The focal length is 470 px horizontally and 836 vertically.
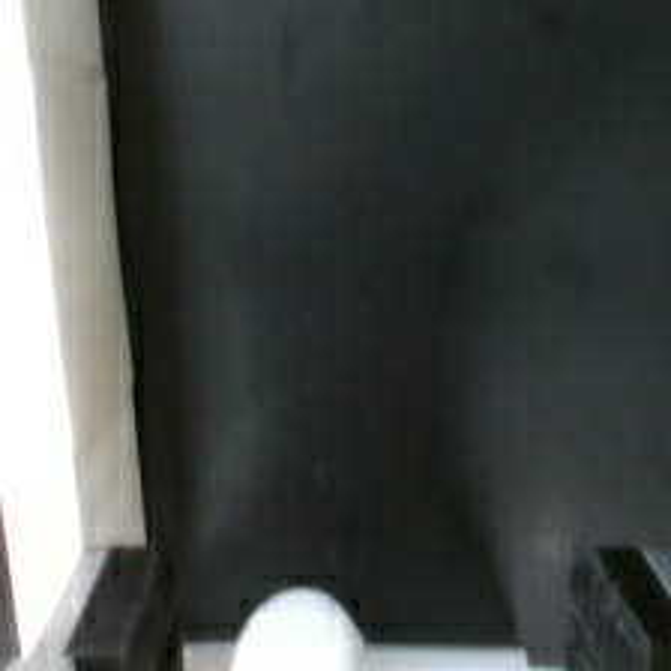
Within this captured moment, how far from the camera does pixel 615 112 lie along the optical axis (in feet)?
0.40

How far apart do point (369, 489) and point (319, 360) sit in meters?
0.03

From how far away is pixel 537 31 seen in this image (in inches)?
4.75

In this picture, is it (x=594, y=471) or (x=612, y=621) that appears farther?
(x=594, y=471)

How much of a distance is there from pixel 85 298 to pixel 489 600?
4.93 inches

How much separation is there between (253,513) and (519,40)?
0.11 m

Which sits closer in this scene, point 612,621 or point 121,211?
point 612,621

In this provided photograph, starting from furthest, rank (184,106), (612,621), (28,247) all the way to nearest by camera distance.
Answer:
1. (184,106)
2. (28,247)
3. (612,621)

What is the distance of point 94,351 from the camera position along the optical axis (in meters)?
0.13

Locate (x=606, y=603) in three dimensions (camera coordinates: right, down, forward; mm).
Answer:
(43, 25, 76)

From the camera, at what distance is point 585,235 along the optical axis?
0.417ft

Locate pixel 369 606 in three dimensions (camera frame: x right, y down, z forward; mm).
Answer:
(9, 49, 149)

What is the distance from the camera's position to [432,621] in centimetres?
14.8

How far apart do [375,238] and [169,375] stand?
0.07m

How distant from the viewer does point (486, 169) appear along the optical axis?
12.7 centimetres

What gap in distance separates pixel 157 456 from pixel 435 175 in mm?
96

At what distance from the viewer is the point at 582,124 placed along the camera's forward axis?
0.404 feet

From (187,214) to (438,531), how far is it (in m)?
0.09

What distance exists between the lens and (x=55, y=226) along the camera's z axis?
0.11 meters

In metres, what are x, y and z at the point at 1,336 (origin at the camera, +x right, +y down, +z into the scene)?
(-0.081, 0.001, 0.114)

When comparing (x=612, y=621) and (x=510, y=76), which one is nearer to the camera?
(x=612, y=621)

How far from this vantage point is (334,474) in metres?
0.14

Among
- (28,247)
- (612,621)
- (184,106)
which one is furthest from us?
(184,106)
